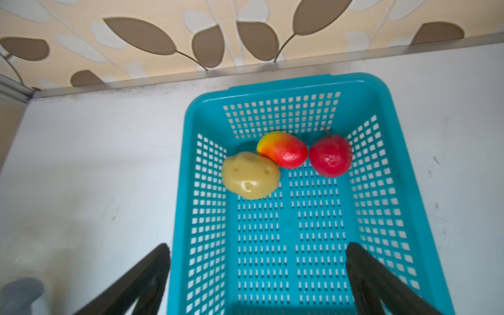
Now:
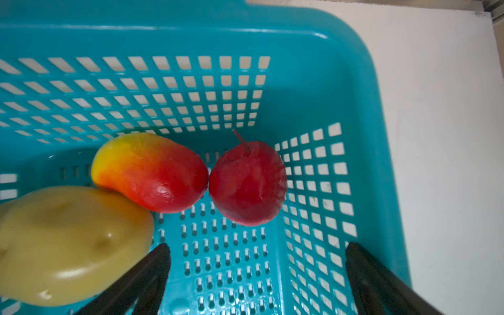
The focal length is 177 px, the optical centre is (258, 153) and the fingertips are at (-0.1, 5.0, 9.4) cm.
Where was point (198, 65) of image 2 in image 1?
[311, 98]
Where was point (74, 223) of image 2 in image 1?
[257, 162]
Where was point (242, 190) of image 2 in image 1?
[326, 151]
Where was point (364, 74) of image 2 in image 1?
[384, 95]
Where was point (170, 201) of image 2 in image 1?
[290, 161]
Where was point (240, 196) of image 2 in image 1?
[326, 157]
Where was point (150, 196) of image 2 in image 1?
[282, 158]
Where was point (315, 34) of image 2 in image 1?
[360, 81]
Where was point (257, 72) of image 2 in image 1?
[334, 98]
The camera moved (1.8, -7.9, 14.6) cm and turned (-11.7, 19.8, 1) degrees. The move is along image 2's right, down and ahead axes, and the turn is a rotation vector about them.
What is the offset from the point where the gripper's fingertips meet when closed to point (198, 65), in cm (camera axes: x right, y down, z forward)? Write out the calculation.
Same point in image 1: (311, 98)
Lens distortion: small
Corrected for the turn = (311, 98) rotated by (11.7, -19.8, -1) degrees = (249, 58)
Shift in x = 249 - 198 = 51 px
Pixels from centre = 249 - 258 = -9 px
Depth = (focal length * move right - pixels from centre * move ahead) / shift = (177 * 1.8 - (-9) * 14.6) / 51 = (318.6 - (-131.4)) / 51 = 450 / 51 = 8.8 cm
Right of the camera ~ -3.0 cm
Down from the camera ~ -4.1 cm
From the fingertips = (right, down, depth) - fingertips = (-3.0, -4.1, 8.8) - (-0.1, 5.0, 9.4) = (-2.9, -9.1, -0.6) cm
Between the fingers? no
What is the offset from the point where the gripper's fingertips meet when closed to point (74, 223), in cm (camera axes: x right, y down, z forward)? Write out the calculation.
Same point in image 1: (257, 162)
Lens distortion: small
Corrected for the turn = (257, 162) rotated by (11.7, -19.8, -1) degrees = (192, 125)
Shift in x = 192 - 74 = 118 px
Pixels from centre = 192 - 258 = -66 px
Depth = (focal length * move right - pixels from centre * move ahead) / shift = (177 * 1.8 - (-66) * 14.6) / 118 = (318.6 - (-963.6)) / 118 = 1282.2 / 118 = 10.9 cm
Right of the camera ~ -11.4 cm
Down from the camera ~ 4.0 cm
From the fingertips = (right, down, depth) - fingertips = (-11.4, 4.0, 10.9) - (-0.1, 5.0, 9.4) = (-11.3, -1.0, 1.5) cm
Between the fingers? no
